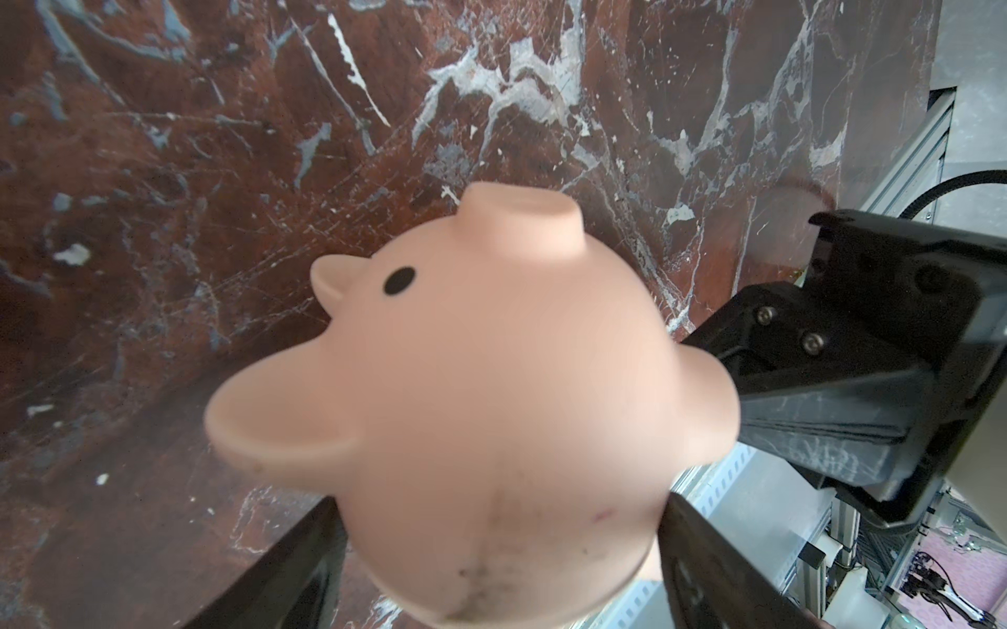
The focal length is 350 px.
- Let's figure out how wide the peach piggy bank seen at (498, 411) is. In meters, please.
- About 0.116 m.
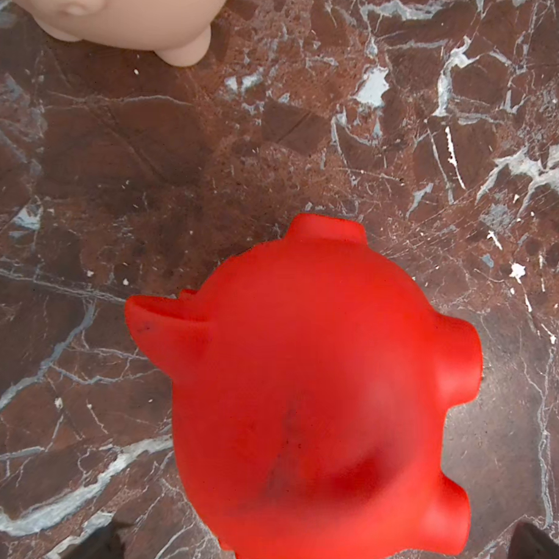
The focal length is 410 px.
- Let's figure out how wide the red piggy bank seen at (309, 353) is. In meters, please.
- About 0.098 m.
